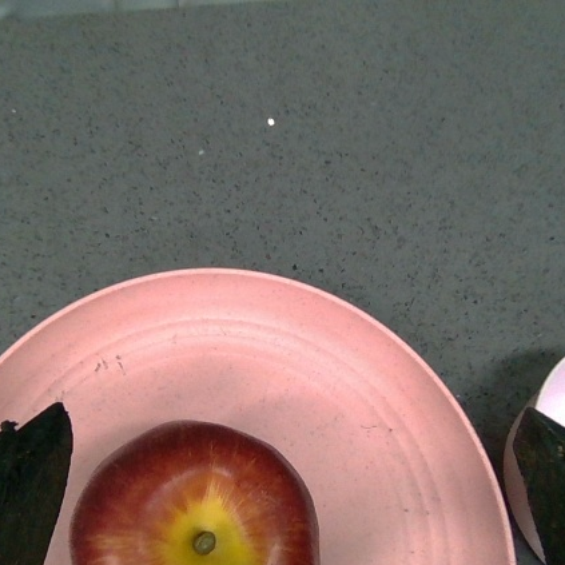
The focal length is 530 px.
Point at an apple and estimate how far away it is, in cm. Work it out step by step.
Position in the image: (194, 524)
Edges: (71, 530), (317, 530)
Span in the image = 317 - 71 = 246 px
Physical span: about 7.2 cm
Distance = focal length * physical span / span in the image = 530 * 7.2 / 246 = 15.5 cm
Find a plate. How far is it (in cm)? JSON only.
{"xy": [262, 354], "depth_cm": 24.6}
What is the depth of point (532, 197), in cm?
32.8
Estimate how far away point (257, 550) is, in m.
0.149
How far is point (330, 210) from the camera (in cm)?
30.7
